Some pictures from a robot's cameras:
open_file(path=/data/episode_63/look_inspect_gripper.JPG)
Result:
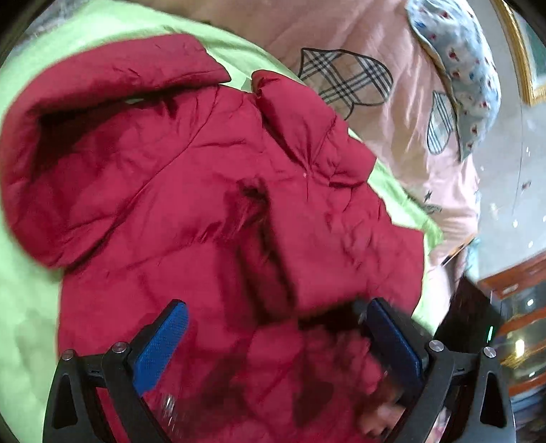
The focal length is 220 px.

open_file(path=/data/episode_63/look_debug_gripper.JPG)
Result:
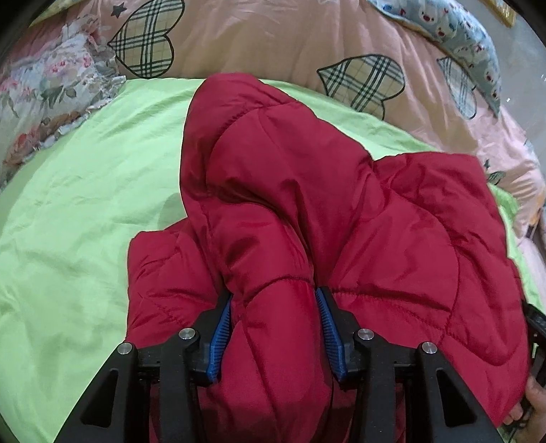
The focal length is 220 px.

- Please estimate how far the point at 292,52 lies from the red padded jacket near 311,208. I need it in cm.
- 39.9 centimetres
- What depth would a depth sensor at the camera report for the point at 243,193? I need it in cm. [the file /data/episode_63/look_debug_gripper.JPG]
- 11.3 centimetres
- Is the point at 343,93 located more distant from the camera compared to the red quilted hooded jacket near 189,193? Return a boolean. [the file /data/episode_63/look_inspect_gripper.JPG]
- true
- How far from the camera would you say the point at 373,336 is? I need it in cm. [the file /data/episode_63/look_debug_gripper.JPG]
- 6.6 centimetres
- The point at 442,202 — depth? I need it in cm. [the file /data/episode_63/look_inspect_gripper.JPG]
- 68.8 centimetres
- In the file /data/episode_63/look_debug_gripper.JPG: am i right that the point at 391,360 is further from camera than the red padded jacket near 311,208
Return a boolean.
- false
